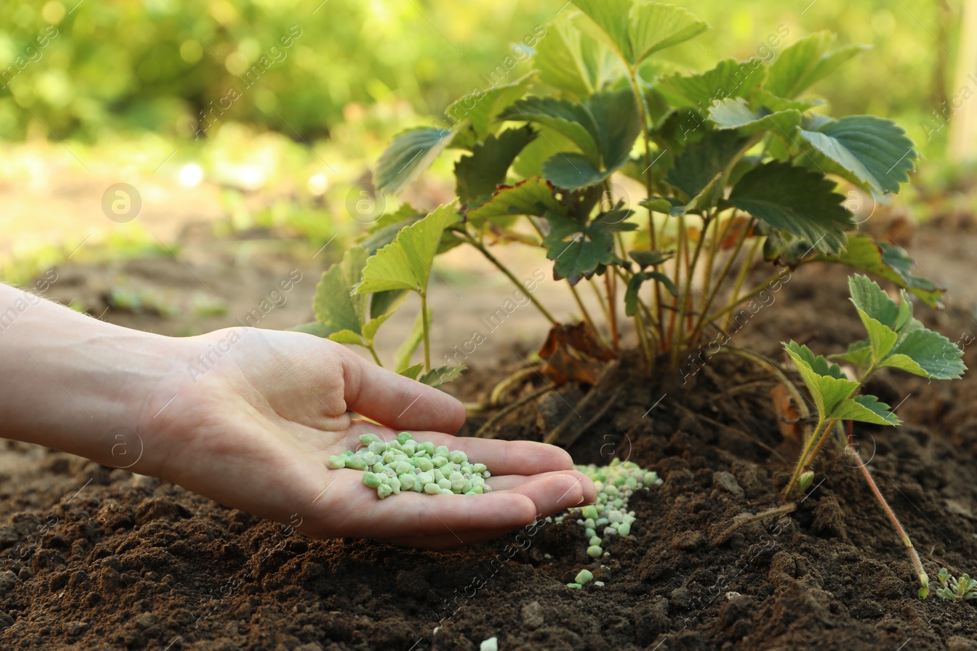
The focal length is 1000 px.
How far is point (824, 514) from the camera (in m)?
0.415
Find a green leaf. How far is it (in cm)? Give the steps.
Position in the image: (585, 131)
Edge pixels: (502, 115), (634, 140)
Size in pixels = sqrt((634 - 502)^2 + (140 - 115)^2) = 134 px
Physical size ≈ 6.0 cm
Depth = focal length * physical size / size in pixels = 1000 * 6.0 / 134 = 44.8 cm
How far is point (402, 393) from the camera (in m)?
0.447
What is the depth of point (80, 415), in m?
0.393
